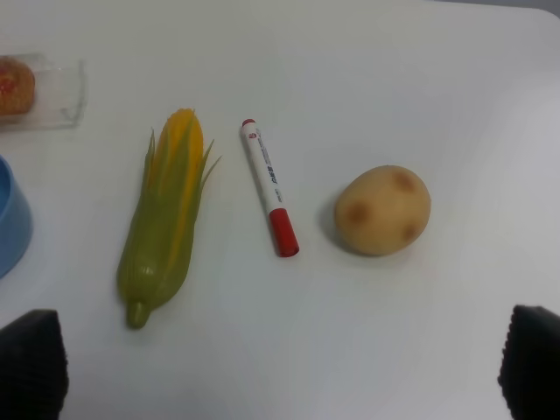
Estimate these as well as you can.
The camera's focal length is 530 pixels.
Looking down the gripper's axis, how far ahead of the tips is the marker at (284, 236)? Report lengths in centimetres.

around 27.6 cm

